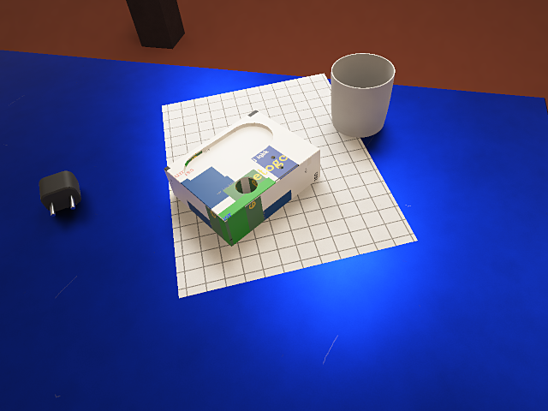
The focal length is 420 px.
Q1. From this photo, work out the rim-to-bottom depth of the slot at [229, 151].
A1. 5 millimetres

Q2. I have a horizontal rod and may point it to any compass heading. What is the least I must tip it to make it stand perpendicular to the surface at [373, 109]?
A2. 2°

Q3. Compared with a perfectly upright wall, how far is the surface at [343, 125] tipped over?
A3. 5°

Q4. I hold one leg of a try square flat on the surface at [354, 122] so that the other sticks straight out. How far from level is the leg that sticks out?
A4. 4°

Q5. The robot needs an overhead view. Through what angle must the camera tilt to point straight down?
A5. 40°

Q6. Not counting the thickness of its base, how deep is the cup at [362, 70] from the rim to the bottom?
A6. 63 millimetres

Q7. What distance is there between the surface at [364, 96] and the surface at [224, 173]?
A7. 158 millimetres

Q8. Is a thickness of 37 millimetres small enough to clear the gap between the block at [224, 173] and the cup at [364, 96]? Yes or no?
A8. yes

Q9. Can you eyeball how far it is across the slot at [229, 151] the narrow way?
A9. 46 millimetres

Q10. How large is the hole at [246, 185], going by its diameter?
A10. 20 millimetres

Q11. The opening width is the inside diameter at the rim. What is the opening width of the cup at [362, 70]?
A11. 62 millimetres

